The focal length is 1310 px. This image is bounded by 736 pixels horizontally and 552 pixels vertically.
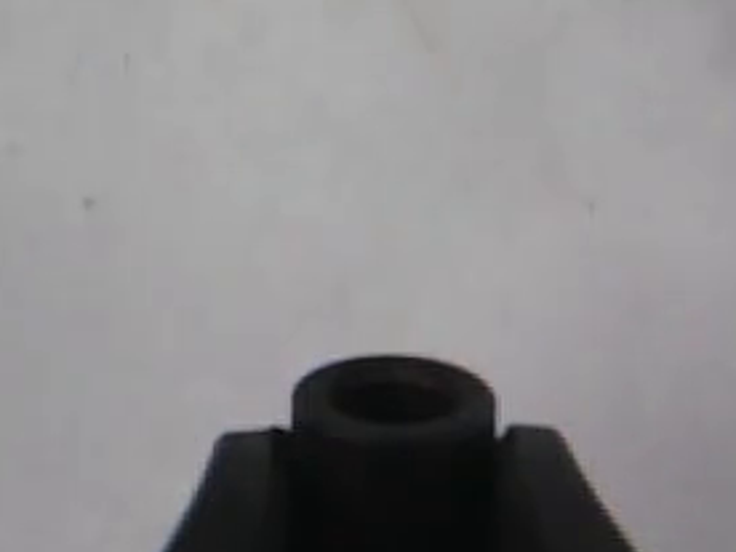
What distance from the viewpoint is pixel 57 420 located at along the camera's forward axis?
274mm

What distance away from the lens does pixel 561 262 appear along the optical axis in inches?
9.72

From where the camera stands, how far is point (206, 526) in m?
0.10

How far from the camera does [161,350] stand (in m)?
0.27

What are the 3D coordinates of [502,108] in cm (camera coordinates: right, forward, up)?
(2.5, 24.2, 3.1)

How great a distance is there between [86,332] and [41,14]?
6.4 cm

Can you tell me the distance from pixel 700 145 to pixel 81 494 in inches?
5.64

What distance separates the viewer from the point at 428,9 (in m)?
0.24

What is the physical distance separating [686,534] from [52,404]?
0.421 ft

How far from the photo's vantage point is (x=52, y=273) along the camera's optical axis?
267 mm

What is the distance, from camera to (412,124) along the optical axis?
9.68 inches

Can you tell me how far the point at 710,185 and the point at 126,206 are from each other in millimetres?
113

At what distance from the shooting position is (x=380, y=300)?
25.5 centimetres

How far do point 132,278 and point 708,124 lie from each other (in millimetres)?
116

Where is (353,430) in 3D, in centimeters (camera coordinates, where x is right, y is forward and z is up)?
(-0.1, 10.8, -1.2)

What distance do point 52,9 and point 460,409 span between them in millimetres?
169

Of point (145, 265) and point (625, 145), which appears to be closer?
point (625, 145)

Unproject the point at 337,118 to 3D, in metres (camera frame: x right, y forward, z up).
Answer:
(-0.006, 0.248, 0.030)

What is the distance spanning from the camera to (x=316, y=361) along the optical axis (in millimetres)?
261
